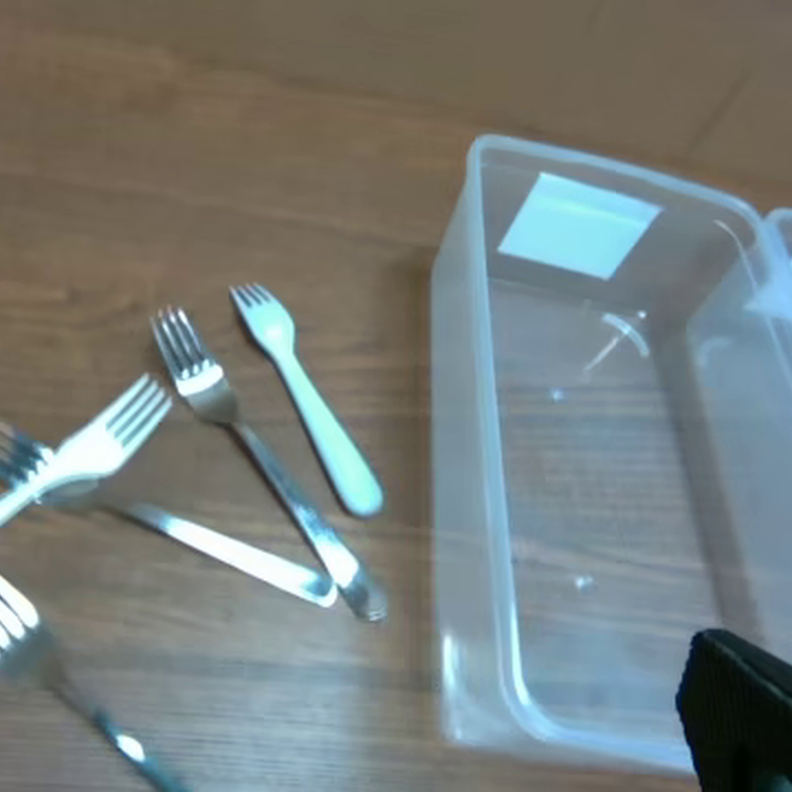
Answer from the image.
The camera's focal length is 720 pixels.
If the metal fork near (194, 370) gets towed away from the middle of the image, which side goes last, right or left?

right

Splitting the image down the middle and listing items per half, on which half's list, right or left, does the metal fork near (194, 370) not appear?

right

